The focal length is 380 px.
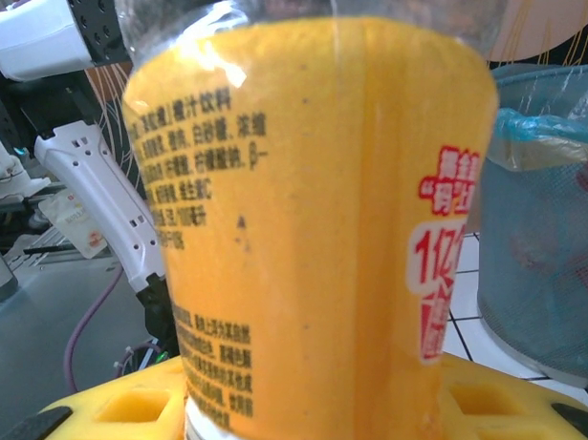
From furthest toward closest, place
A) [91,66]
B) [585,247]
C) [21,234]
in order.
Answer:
[21,234], [585,247], [91,66]

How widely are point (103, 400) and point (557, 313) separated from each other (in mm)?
442

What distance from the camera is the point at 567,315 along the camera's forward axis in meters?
0.373

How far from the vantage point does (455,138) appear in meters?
0.052

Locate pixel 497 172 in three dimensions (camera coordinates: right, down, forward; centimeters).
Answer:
(19.7, -4.6, 36.2)

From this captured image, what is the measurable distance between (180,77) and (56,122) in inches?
17.32

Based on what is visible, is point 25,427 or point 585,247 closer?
point 25,427

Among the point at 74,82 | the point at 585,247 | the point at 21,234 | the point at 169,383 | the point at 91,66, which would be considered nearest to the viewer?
the point at 169,383

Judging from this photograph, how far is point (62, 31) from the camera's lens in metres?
0.276

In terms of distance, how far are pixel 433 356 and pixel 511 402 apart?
1.8 centimetres

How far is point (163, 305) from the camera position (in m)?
0.414

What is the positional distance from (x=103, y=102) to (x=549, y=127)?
618mm

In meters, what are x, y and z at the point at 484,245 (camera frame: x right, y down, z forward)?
(0.218, 0.030, 0.428)

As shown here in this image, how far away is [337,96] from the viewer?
4.6 cm

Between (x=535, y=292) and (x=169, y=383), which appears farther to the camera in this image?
(x=535, y=292)

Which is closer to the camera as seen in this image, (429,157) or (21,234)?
(429,157)

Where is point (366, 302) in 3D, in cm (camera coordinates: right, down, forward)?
(1.0, 1.1, 5.2)

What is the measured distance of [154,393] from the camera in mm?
70

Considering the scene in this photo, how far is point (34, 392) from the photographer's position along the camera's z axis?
0.504m

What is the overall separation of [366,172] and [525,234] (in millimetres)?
384

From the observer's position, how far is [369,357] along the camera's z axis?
0.174ft

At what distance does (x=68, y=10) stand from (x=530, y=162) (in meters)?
0.363

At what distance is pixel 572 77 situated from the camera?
0.455 metres
